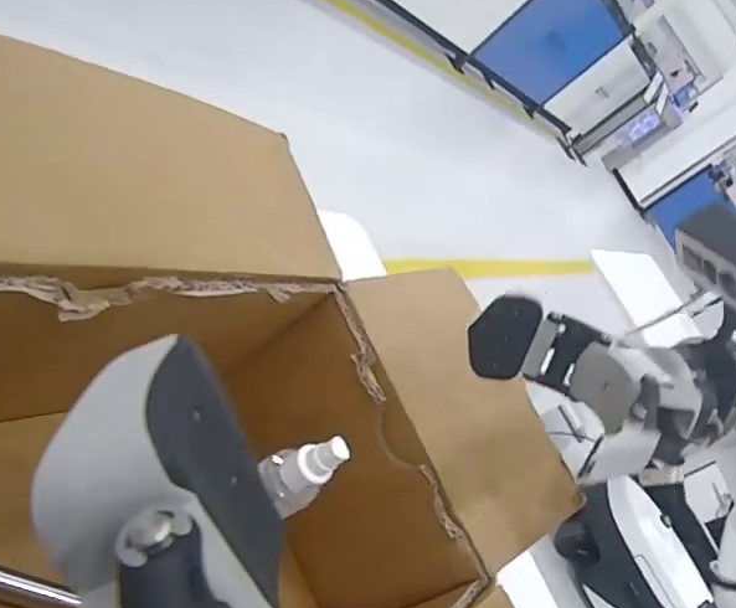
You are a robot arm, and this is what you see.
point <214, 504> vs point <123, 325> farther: Point <123, 325>.
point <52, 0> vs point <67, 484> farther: Point <52, 0>.
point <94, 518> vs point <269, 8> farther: Point <269, 8>.
